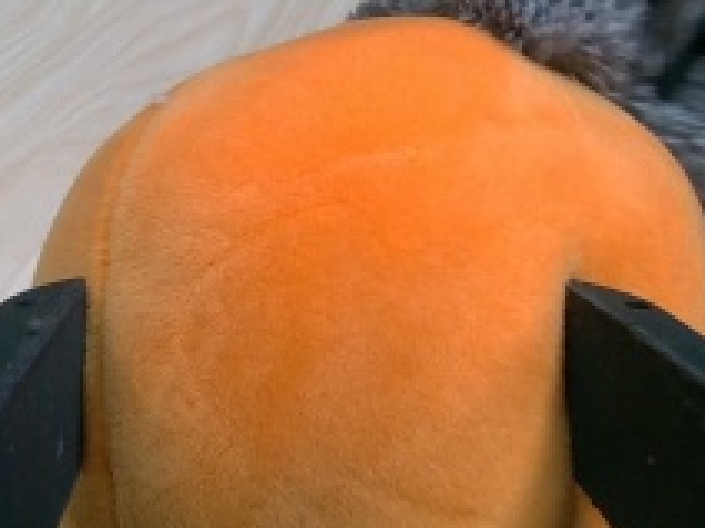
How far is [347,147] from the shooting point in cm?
9.4

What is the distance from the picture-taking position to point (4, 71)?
266 mm

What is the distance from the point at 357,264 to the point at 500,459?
1.14 inches

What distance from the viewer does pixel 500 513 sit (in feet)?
0.287

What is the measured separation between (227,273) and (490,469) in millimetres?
39

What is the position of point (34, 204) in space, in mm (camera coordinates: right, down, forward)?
(-103, -20, 222)

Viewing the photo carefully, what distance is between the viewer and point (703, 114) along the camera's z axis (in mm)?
167

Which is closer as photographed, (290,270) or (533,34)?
(290,270)

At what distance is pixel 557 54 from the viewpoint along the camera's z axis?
0.477ft

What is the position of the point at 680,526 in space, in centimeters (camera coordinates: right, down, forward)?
(3.1, 2.6, 7.4)

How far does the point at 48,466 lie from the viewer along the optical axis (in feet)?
0.243

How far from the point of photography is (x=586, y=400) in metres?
0.090

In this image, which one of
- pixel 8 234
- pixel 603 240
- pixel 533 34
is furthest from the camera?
pixel 8 234

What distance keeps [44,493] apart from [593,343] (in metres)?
0.065

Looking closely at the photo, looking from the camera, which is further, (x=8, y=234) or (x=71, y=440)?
(x=8, y=234)

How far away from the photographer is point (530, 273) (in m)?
0.095

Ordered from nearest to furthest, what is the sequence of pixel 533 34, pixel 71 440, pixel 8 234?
pixel 71 440 < pixel 533 34 < pixel 8 234

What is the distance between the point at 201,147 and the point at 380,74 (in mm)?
27

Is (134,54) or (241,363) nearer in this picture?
(241,363)

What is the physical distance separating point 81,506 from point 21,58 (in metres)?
0.239

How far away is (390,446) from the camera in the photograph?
3.37 inches

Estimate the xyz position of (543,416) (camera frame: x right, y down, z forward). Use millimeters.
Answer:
(23, 19, 91)

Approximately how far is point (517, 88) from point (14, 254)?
0.163 m
